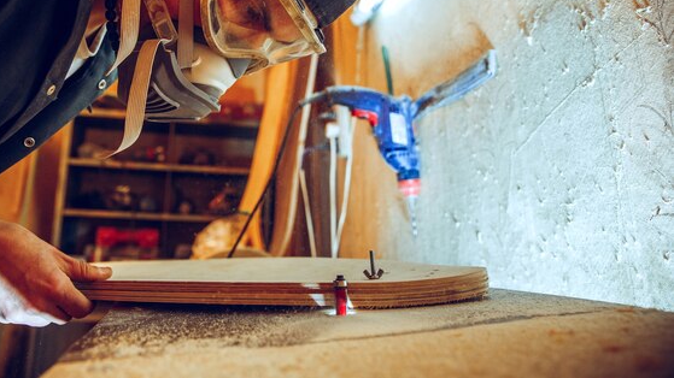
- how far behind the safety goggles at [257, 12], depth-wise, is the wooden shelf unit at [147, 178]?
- About 1739 mm.
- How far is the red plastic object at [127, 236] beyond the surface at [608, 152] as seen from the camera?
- It's 1591 mm farther away.
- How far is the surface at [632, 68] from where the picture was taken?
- Its depth is about 498 mm.
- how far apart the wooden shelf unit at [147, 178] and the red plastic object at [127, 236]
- They're about 317 mm apart.
